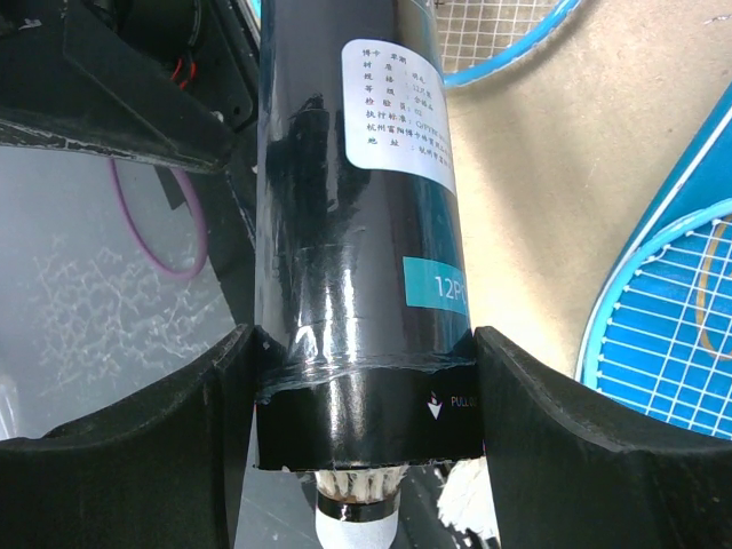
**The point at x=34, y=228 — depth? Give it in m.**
0.505 m.

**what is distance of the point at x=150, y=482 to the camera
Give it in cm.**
7.1 cm.

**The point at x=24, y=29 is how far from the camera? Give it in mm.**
133 mm.

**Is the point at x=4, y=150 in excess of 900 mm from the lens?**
No.

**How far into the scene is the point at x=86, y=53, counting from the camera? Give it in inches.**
5.6 in.

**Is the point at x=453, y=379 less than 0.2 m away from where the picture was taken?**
Yes.

